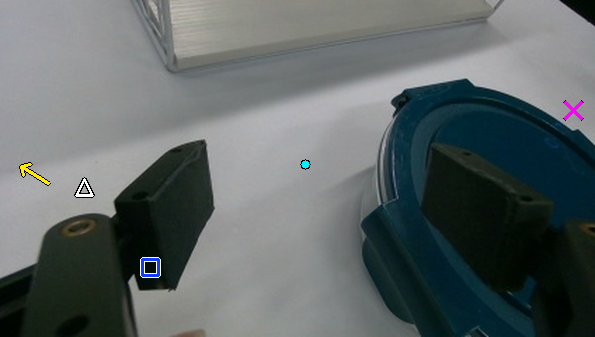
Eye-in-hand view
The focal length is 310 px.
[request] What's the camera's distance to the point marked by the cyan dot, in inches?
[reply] 7.9 inches.
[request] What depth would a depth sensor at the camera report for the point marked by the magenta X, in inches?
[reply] 13.0 inches.
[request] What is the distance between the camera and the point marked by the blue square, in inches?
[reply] 2.9 inches.
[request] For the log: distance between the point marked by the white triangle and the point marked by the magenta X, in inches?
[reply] 17.8 inches.
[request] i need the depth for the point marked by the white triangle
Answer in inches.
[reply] 6.1 inches.
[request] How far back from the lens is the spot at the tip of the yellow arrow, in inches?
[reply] 6.0 inches.
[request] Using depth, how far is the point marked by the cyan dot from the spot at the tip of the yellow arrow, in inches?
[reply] 6.0 inches.
